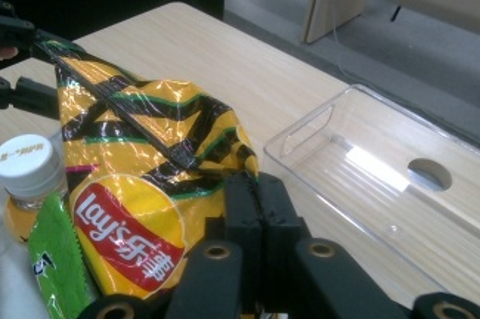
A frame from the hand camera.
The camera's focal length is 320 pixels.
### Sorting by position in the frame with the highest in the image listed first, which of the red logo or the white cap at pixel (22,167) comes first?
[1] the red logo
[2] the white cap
2

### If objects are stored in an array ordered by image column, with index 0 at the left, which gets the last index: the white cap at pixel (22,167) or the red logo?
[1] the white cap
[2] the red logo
2

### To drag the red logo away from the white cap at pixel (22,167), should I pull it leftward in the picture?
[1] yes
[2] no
2

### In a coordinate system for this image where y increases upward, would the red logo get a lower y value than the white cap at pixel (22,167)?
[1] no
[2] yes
2

